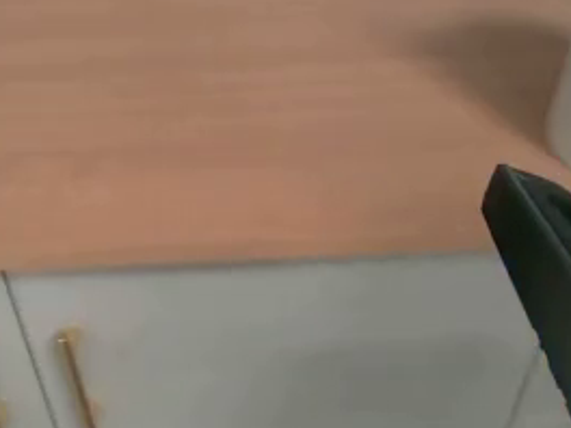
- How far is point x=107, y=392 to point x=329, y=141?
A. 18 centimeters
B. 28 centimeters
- B
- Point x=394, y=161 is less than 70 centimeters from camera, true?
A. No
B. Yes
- B
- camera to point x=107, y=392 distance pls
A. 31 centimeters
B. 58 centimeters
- B
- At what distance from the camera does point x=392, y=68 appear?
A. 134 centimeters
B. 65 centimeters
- B
